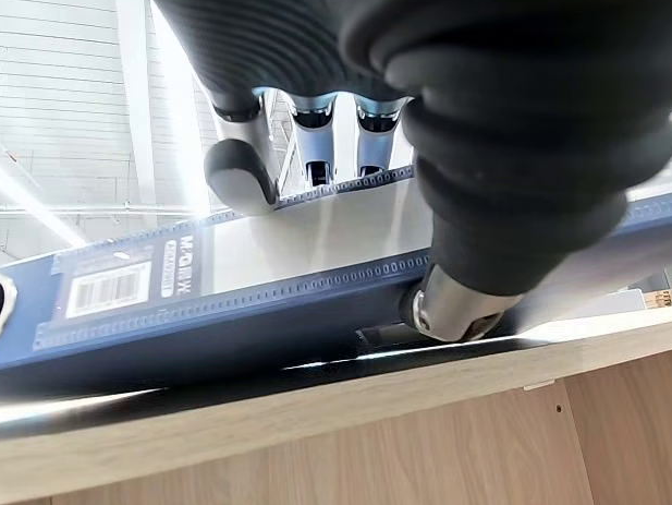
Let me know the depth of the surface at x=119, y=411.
4.2 inches
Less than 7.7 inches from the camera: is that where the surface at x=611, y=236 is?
yes
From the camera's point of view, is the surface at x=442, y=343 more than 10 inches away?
no
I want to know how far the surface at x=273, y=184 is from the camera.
4.8 inches
